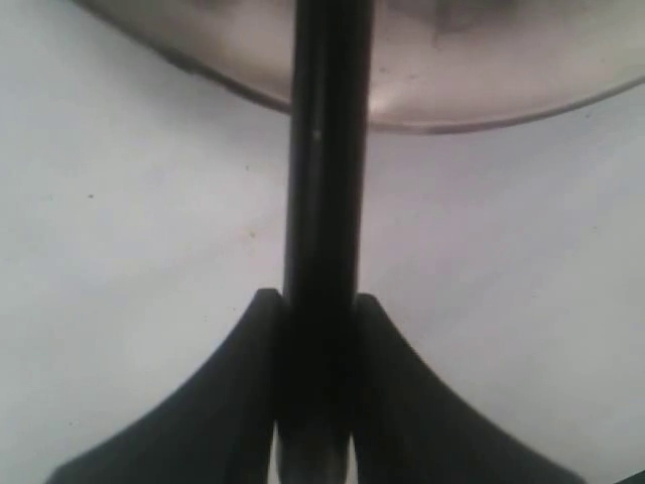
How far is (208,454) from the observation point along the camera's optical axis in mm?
63

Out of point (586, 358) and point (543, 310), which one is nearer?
point (543, 310)

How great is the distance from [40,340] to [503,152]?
0.156 metres

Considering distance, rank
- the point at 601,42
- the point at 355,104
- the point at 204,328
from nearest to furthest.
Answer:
the point at 355,104 → the point at 601,42 → the point at 204,328

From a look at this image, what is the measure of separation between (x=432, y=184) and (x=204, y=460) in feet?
0.380

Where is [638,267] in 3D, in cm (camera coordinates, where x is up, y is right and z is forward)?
(-2.0, 13.9, 21.9)

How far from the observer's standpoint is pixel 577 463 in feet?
1.151

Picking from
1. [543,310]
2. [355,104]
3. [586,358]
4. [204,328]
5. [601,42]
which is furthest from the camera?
[586,358]

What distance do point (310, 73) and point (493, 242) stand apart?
0.371ft

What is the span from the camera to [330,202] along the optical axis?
0.100m

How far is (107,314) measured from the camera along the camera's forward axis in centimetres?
15.6

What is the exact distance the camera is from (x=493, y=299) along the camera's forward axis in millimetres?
204

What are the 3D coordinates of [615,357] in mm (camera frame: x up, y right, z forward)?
(-72, 156, 266)

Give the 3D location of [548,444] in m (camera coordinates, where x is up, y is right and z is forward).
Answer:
(-0.139, 0.142, 0.314)

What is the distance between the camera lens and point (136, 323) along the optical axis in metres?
0.161

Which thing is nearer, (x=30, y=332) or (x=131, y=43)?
(x=131, y=43)

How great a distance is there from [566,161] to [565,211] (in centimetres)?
2.3

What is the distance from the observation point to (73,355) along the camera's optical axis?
0.162m

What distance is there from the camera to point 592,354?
257 millimetres

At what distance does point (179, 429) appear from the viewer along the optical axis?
6.8cm

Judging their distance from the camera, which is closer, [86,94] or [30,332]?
[86,94]

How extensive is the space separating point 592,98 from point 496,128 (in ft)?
0.101
